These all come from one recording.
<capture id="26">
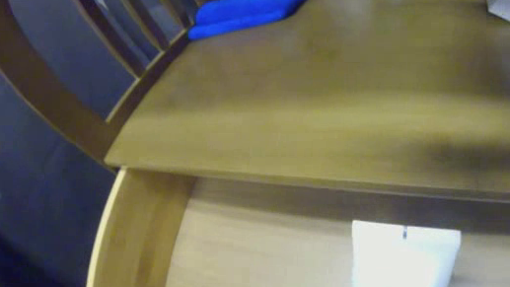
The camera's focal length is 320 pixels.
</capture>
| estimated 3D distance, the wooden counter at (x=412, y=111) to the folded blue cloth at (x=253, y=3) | 24.7 cm |
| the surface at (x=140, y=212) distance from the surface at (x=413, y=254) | 27.7 cm |
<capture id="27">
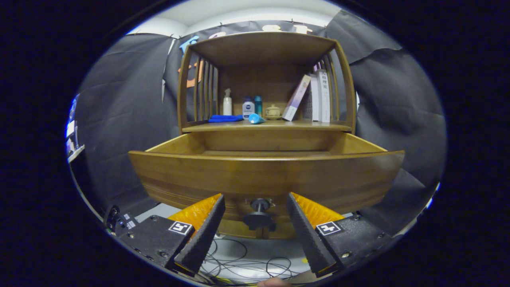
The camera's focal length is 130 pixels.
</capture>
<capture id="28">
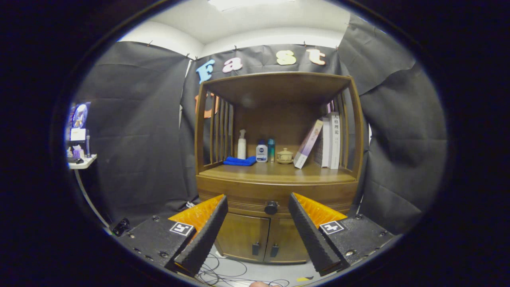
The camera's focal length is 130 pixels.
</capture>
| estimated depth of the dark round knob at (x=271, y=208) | 30.0 cm |
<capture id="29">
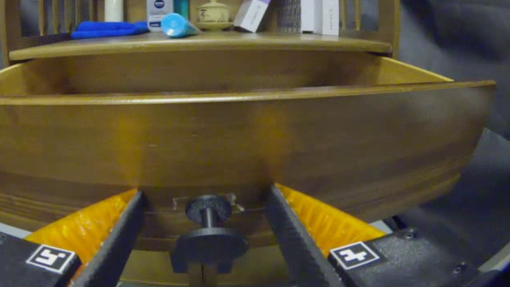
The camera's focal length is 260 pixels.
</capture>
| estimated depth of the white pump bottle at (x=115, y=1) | 43.3 cm |
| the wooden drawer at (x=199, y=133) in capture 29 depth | 13.1 cm |
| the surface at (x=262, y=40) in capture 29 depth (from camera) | 27.6 cm |
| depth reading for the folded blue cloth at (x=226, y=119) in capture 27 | 53.8 cm |
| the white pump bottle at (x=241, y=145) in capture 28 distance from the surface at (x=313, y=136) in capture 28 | 37.6 cm |
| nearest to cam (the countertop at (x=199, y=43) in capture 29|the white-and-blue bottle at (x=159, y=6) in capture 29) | The countertop |
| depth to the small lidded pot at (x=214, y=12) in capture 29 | 46.8 cm |
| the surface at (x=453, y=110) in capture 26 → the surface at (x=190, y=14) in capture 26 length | 35.6 cm |
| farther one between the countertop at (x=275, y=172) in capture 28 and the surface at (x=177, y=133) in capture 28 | The surface at (x=177, y=133) in capture 28 |
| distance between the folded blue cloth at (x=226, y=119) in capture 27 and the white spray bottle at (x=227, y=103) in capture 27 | 14.3 cm |
